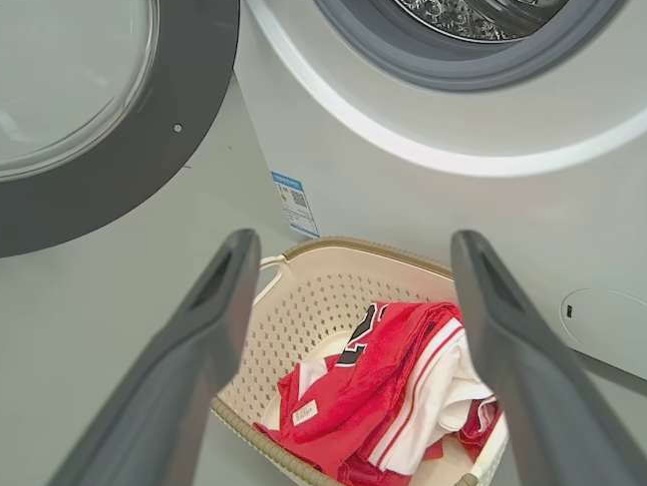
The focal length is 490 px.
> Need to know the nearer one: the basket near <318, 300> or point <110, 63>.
Point <110, 63> is closer to the camera.
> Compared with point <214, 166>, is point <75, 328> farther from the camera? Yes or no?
no
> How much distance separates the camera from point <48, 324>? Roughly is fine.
That's 80cm.
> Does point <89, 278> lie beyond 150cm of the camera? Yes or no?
no
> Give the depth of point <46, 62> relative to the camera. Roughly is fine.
It's about 40cm away.
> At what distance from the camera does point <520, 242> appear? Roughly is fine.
Roughly 48cm.
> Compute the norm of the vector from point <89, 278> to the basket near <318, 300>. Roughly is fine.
I'd say 49cm.
